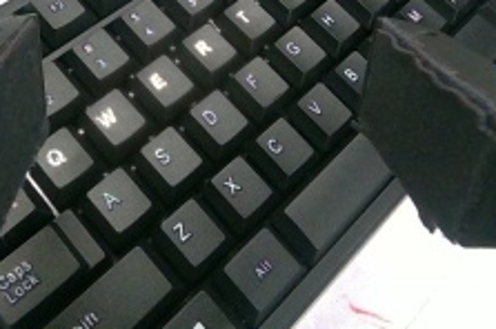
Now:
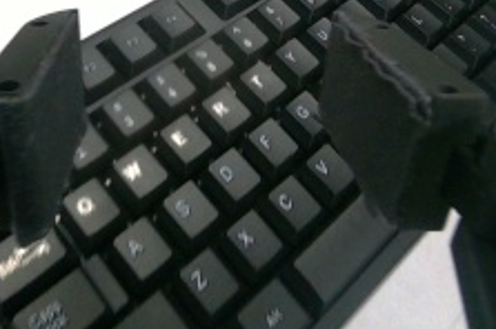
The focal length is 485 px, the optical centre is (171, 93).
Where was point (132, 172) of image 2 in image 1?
[106, 119]
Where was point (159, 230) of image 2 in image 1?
[137, 179]
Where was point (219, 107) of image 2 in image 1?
[201, 46]
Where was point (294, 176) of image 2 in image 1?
[284, 118]
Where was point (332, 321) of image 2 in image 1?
[325, 269]
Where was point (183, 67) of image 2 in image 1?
[161, 4]
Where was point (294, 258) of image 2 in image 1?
[285, 205]
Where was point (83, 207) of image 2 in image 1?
[53, 160]
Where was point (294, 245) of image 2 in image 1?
[285, 191]
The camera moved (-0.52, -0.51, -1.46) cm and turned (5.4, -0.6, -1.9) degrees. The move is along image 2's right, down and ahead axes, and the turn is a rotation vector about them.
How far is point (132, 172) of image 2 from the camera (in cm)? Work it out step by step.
Match in image 1: (106, 119)
Lens distortion: small
With the camera's turn undone = (106, 119) rotated by (-5.4, 0.6, 1.9) degrees = (109, 163)
Shift in x = 109 - 132 = -23 px
Pixels from centre = 109 - 171 = -62 px
Depth = (focal length × move right - pixels from centre × move ahead) / shift = (485 × (-0.52) - (-62) × (-1.46)) / (-23) = (-252.2 - 90.52) / (-23) = -342.72 / (-23) = 14.9 cm
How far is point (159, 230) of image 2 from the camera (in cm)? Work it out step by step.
Match in image 1: (137, 179)
Lens distortion: small
With the camera's turn undone = (137, 179) rotated by (-5.4, 0.6, 1.9) degrees = (138, 226)
Shift in x = 138 - 159 = -21 px
Pixels from centre = 138 - 171 = -33 px
Depth = (focal length × move right - pixels from centre × move ahead) / shift = (485 × (-0.52) - (-33) × (-1.46)) / (-21) = (-252.2 - 48.18) / (-21) = -300.38 / (-21) = 14.3 cm
